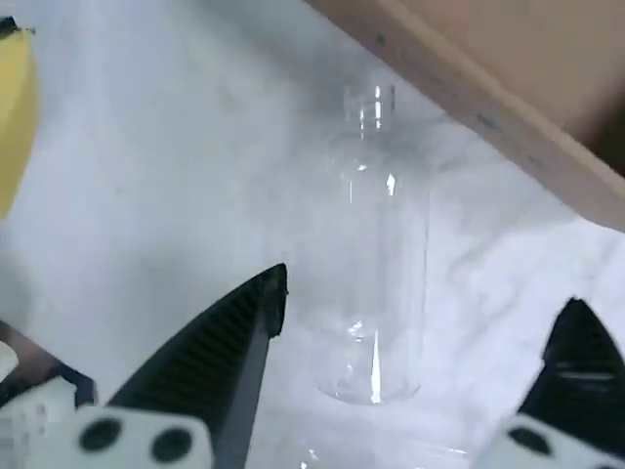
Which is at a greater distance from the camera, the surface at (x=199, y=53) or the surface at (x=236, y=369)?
The surface at (x=199, y=53).

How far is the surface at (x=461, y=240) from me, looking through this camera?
~188 mm.

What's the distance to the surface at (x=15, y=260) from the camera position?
~213 mm.

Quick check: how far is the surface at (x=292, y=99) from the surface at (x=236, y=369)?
~131 mm.

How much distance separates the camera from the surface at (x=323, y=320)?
~197 mm.

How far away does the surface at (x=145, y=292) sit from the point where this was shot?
~206 mm.

